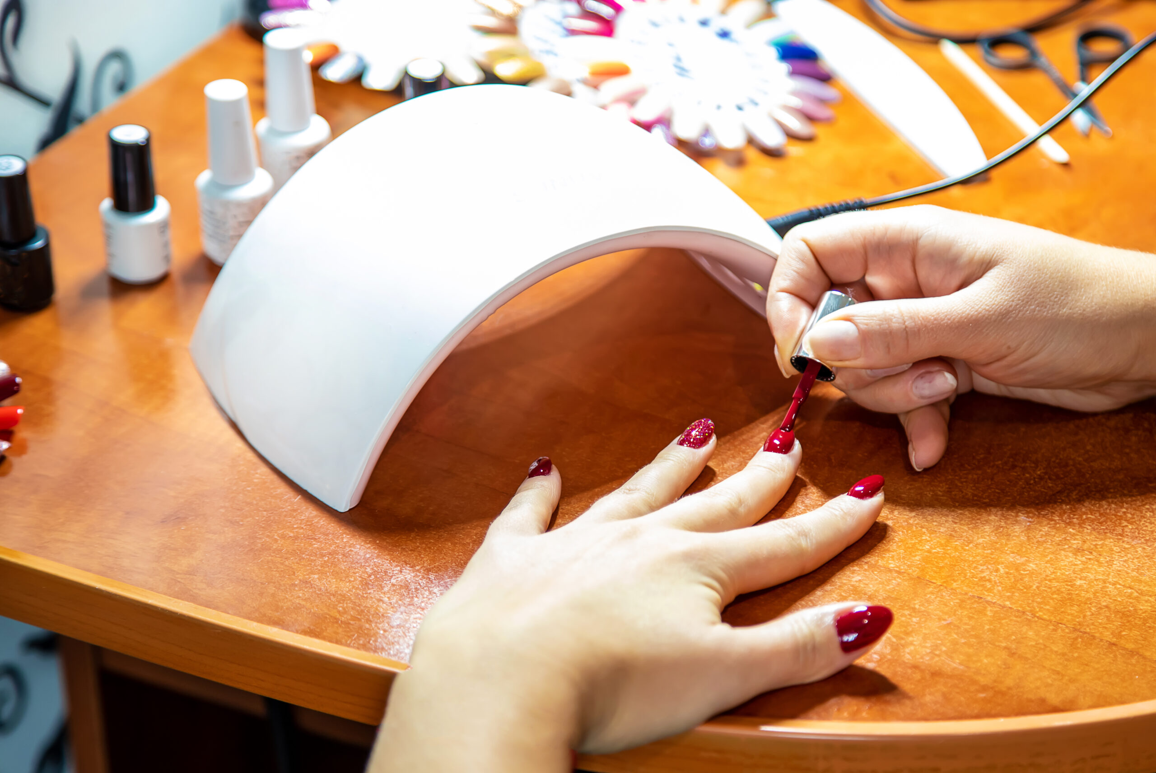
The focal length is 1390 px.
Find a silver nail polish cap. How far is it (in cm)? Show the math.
Pixel: (818, 314)
Edge pixels: (801, 372), (835, 290)
Apparent size = √((835 - 801)² + (372 - 290)²) = 89 px
Physical size ≈ 2.9 cm
Distance = focal length × physical size / apparent size = 1390 × 2.9 / 89 = 45.3 cm
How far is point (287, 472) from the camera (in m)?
0.445
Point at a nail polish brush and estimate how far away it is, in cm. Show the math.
Pixel: (807, 371)
Edge pixels: (777, 452), (835, 290)
Apparent size = √((835 - 777)² + (452 - 290)²) = 172 px
Physical size ≈ 5.7 cm
Distance = focal length × physical size / apparent size = 1390 × 5.7 / 172 = 46.1 cm
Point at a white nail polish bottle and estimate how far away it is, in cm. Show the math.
Pixel: (229, 171)
Edge pixels: (220, 263), (231, 81)
Apparent size = √((231 - 220)² + (263 - 81)²) = 182 px
Physical size ≈ 6.7 cm
Distance = focal length × physical size / apparent size = 1390 × 6.7 / 182 = 51.2 cm
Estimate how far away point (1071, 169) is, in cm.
61.7
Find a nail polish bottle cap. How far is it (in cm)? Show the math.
Pixel: (230, 132)
Edge pixels: (224, 79), (236, 184)
Apparent size = √((236 - 224)² + (184 - 79)²) = 106 px
Physical size ≈ 3.8 cm
Distance = focal length × physical size / apparent size = 1390 × 3.8 / 106 = 49.8 cm
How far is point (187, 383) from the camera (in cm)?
47.6
